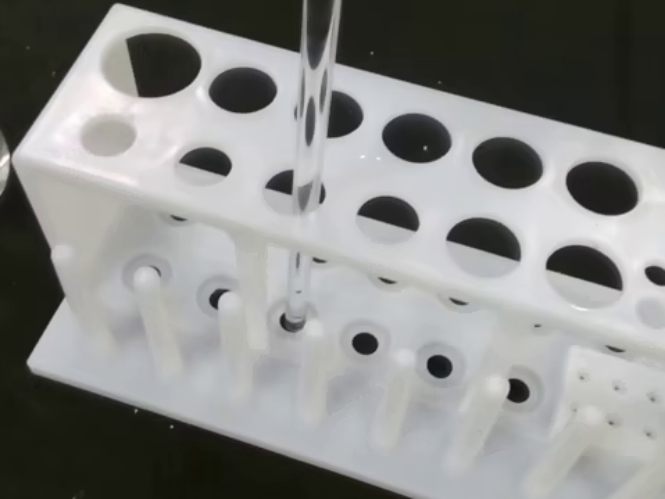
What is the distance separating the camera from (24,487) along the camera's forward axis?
28.4cm

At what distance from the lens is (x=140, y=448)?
293mm

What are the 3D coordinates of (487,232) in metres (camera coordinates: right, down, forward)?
(0.064, -0.007, 0.348)

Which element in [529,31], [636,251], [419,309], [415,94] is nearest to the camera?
[636,251]

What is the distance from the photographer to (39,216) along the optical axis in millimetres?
274

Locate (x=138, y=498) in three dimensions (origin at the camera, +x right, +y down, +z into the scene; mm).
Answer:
(-65, 83, 284)

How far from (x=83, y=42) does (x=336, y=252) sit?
21.7cm

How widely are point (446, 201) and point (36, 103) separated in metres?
0.211

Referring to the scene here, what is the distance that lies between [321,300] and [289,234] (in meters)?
0.087

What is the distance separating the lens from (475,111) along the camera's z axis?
26.5 cm

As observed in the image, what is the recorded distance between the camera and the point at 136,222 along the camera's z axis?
1.086 feet

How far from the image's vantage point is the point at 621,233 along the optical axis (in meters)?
0.243

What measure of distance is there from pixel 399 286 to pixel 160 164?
0.379 feet

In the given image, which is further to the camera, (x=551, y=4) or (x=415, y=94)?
(x=551, y=4)

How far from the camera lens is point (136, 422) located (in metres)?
0.298

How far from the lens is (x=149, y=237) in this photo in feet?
1.087

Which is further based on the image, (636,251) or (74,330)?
(74,330)

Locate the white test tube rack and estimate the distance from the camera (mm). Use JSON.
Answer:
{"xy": [463, 289], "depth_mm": 230}
